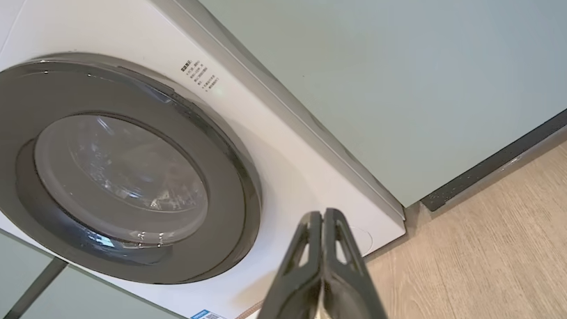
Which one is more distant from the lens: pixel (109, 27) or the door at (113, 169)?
the door at (113, 169)

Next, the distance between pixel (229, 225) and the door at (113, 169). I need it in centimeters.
approximately 23 centimeters

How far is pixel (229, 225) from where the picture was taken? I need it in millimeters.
approximately 626 millimeters

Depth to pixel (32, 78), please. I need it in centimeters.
approximately 50 centimeters

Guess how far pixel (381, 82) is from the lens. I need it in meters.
approximately 0.49 meters

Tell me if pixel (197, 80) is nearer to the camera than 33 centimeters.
no

